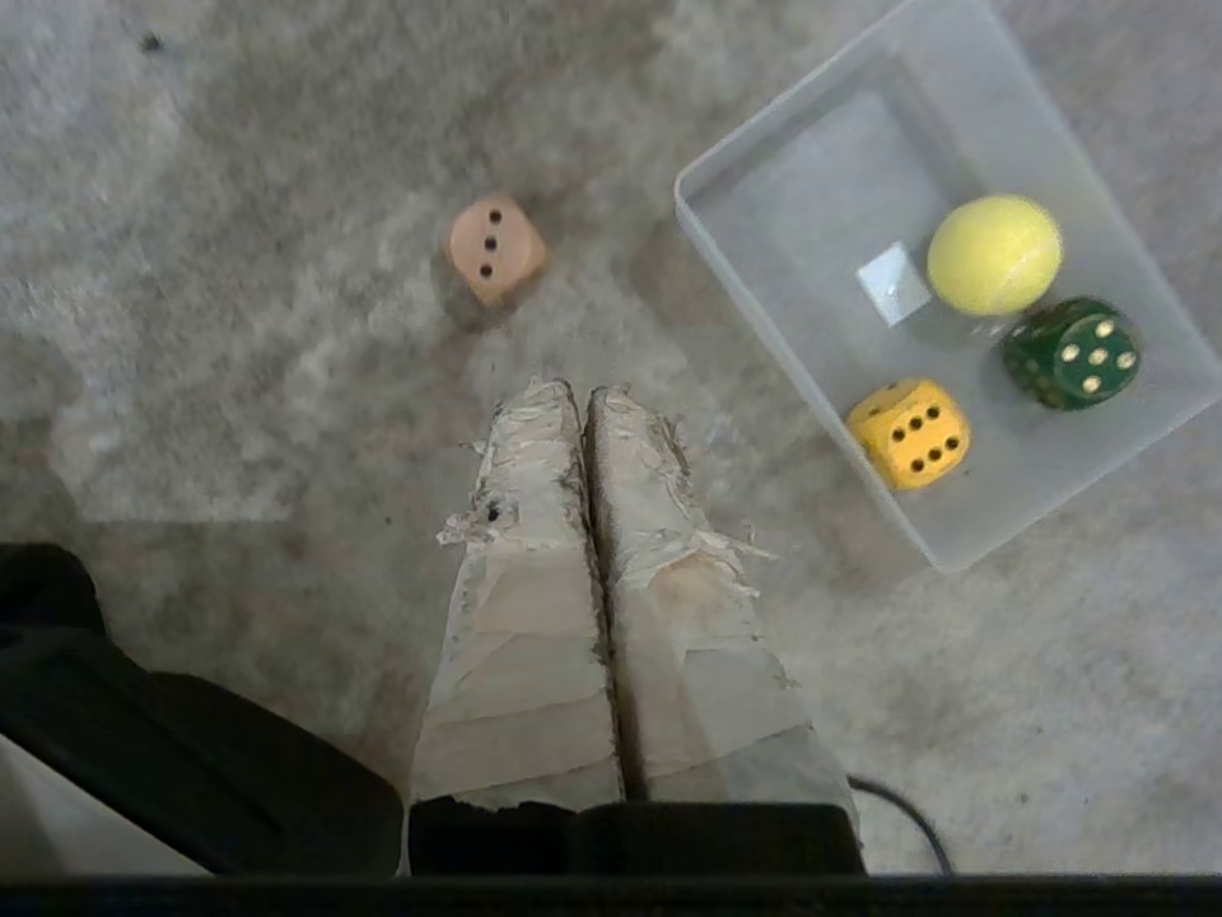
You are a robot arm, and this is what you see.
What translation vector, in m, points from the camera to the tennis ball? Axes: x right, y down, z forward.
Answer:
(0.261, -0.111, 0.435)
